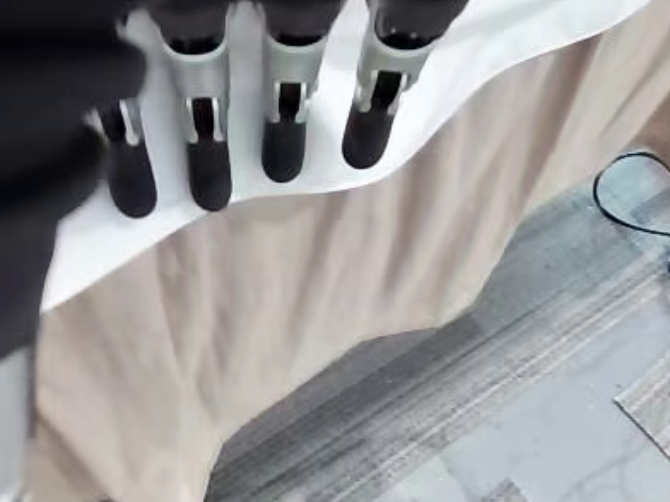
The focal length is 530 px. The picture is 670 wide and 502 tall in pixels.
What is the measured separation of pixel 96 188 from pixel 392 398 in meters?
0.657

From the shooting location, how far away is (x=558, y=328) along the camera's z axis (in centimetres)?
77.9

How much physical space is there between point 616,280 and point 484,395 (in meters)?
0.290

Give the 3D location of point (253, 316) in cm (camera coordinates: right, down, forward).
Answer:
(-4.2, 3.4, 27.2)

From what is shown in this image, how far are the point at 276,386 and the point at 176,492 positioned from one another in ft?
0.313

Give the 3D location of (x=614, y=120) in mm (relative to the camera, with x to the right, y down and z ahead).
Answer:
(206, -97, 434)

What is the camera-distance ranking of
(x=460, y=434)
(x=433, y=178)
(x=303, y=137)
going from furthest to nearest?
(x=460, y=434) > (x=433, y=178) > (x=303, y=137)

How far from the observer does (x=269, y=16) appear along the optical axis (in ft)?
0.387

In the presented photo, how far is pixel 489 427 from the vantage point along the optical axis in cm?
68.8

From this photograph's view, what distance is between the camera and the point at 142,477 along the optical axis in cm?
27.0

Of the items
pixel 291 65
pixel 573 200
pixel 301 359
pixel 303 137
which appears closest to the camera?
pixel 291 65

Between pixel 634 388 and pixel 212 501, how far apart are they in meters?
0.568

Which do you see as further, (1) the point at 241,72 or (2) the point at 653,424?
(2) the point at 653,424

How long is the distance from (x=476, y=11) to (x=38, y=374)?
211 millimetres

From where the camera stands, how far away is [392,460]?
25.36 inches

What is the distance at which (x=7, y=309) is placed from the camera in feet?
0.194

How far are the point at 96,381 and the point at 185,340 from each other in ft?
0.144

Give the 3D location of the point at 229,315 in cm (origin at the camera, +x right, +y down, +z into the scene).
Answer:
(-5.2, 3.2, 25.6)

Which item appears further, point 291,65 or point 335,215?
point 335,215

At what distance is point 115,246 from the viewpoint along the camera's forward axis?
15.6 cm

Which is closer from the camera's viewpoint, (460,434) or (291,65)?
(291,65)

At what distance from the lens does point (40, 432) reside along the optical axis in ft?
0.742

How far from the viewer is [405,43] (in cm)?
12.2
